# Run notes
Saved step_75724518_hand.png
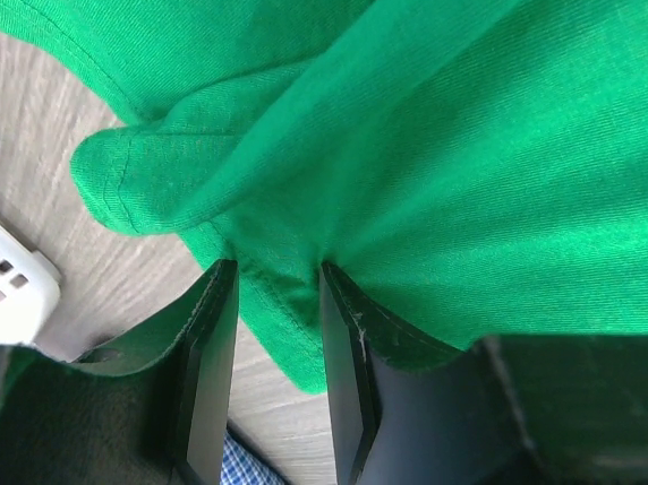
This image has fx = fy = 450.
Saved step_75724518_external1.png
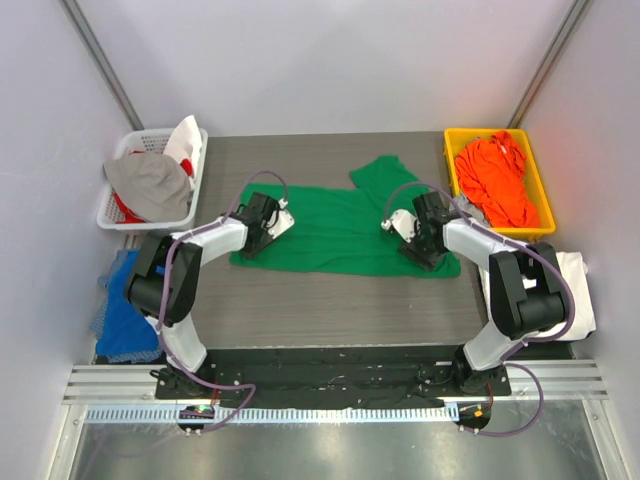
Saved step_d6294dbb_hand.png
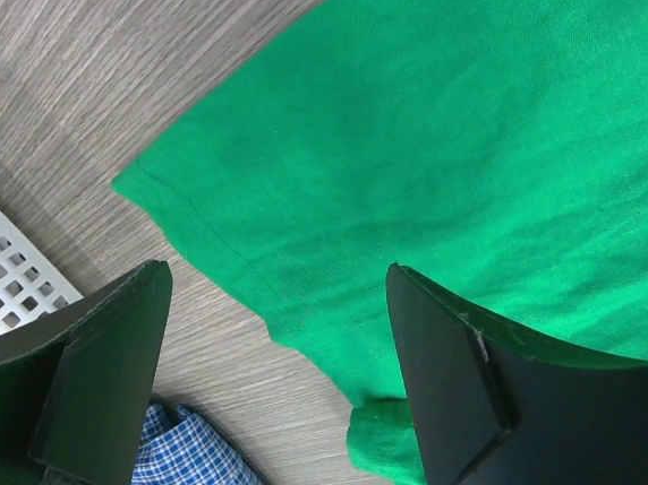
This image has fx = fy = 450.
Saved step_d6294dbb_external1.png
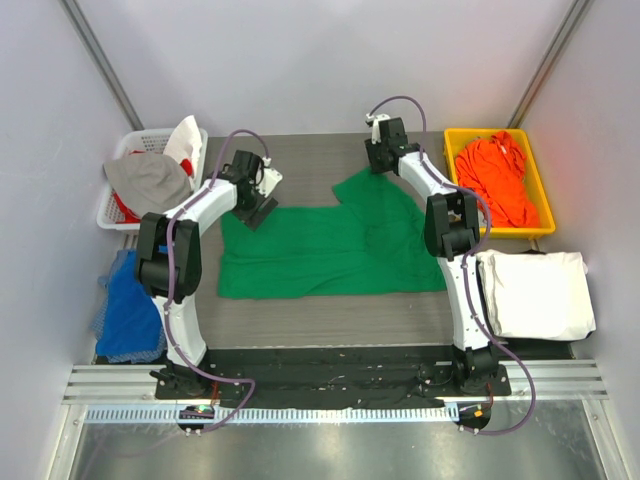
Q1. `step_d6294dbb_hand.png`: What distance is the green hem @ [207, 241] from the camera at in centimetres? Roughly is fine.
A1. 20

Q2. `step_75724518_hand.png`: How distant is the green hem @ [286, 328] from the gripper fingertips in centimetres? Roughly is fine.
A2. 3

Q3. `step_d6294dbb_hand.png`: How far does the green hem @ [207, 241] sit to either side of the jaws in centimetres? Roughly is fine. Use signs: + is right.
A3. -3

